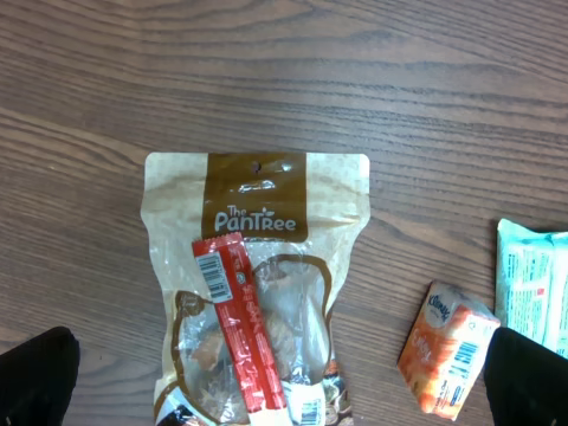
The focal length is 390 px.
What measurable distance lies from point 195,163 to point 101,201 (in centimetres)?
7.5

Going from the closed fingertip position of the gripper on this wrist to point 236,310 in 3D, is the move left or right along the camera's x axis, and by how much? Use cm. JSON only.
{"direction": "left", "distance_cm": 2.9}

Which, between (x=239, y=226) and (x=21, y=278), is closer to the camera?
(x=239, y=226)

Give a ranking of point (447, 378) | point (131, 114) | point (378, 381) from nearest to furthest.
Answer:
1. point (447, 378)
2. point (131, 114)
3. point (378, 381)

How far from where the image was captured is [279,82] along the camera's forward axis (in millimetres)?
264

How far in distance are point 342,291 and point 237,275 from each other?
0.086 meters

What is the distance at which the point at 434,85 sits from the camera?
26.7cm

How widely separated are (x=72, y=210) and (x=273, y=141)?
0.153 meters

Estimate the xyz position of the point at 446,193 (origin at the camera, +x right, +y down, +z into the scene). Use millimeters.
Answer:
(117, -14, 279)

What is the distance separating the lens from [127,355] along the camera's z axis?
0.292 meters

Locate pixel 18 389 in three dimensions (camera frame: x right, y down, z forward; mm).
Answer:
(-47, 31, 66)

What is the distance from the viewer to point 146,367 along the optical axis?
0.965 feet

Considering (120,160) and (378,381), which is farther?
(378,381)

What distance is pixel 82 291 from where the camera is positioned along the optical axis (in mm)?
283

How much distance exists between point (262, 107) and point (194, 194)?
76mm

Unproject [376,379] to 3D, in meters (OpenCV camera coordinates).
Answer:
(0.072, 0.130, 0.300)

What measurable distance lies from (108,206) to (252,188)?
0.107 m

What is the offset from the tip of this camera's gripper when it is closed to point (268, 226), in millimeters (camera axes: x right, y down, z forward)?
(-8, -25, 159)

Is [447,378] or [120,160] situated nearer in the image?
[447,378]

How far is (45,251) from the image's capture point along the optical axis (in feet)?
0.912

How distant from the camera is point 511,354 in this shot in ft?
0.268

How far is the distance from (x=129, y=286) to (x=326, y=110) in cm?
19.2

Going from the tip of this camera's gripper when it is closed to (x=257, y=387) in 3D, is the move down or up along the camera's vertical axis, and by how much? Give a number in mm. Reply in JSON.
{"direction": "down", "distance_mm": 84}

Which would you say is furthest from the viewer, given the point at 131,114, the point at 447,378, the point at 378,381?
the point at 378,381

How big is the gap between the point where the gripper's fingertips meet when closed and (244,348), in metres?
0.172

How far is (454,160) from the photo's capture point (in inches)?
10.84

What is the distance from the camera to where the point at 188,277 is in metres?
0.258
